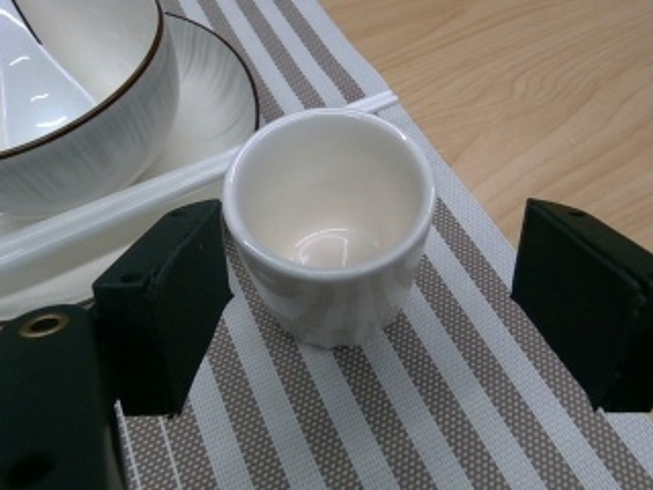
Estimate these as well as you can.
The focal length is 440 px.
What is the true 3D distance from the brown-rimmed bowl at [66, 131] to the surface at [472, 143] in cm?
18.1 cm

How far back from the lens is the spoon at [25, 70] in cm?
19.3 cm

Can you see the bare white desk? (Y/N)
N

